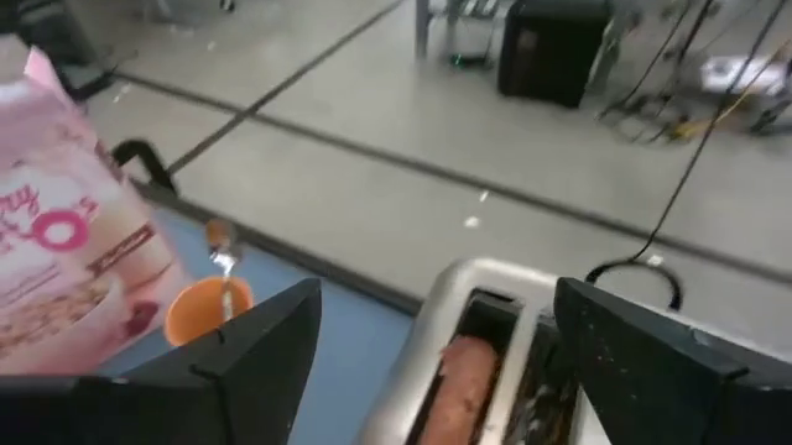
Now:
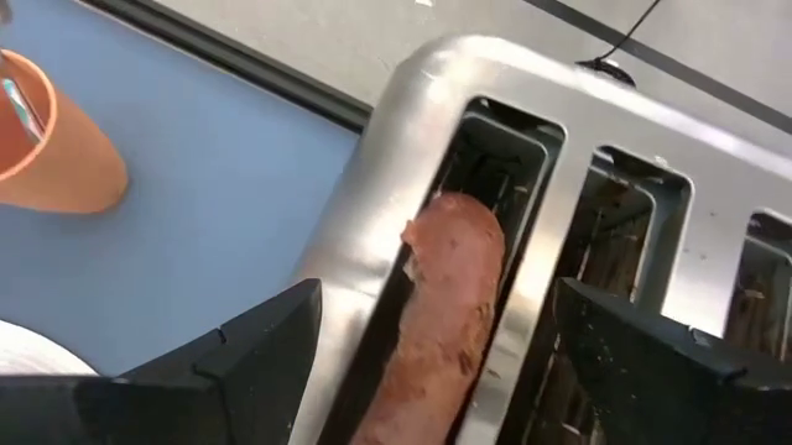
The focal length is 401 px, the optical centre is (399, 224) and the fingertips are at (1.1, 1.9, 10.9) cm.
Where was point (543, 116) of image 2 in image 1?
[511, 296]
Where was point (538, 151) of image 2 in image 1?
[512, 316]
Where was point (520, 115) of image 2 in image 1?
[499, 297]
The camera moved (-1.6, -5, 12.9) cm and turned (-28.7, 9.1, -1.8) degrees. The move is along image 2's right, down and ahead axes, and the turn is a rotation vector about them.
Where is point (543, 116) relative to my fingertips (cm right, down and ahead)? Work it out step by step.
Same point in image 1: (511, 296)
Lens distortion: small
Without the rotation = (511, 296) rotated by (28.7, -9.1, 1.8) degrees = (447, 93)
Parallax in x = 447 - 543 = -96 px
Pixels from centre = 447 - 399 = 48 px
Depth = (focal length * move right - pixels from centre * move ahead) / parallax = (401 * (-1.6) - 48 * 12.9) / (-96) = (-641.6 - 619.2) / (-96) = -1260.8 / (-96) = 13.1 cm
Right of the camera = (x - centre x) * depth / focal length = (543 - 399) * 13.1 / 401 = 4.7 cm
Down from the camera = (y - centre y) * depth / focal length = (116 - 224) * 13.1 / 401 = -3.5 cm
Offset = (right, down, depth) - fingertips = (4.7, -3.5, 13.1) - (1.1, 1.9, 10.9) = (3.6, -5.4, 2.2) cm
Would closing now pinch that exact spot? no
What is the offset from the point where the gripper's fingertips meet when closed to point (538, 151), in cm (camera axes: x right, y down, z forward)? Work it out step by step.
Same point in image 1: (512, 316)
Lens distortion: small
Without the rotation = (512, 316) rotated by (28.7, -9.1, 1.8) degrees = (446, 113)
Parallax in x = 446 - 538 = -92 px
Pixels from centre = 446 - 399 = 47 px
Depth = (focal length * move right - pixels from centre * move ahead) / parallax = (401 * (-1.6) - 47 * 12.9) / (-92) = (-641.6 - 606.3) / (-92) = -1247.9 / (-92) = 13.6 cm
Right of the camera = (x - centre x) * depth / focal length = (538 - 399) * 13.6 / 401 = 4.7 cm
Down from the camera = (y - centre y) * depth / focal length = (151 - 224) * 13.6 / 401 = -2.5 cm
Offset = (right, down, depth) - fingertips = (4.7, -2.5, 13.6) - (1.1, 1.9, 10.9) = (3.6, -4.4, 2.7) cm
Would closing now pinch that exact spot? no
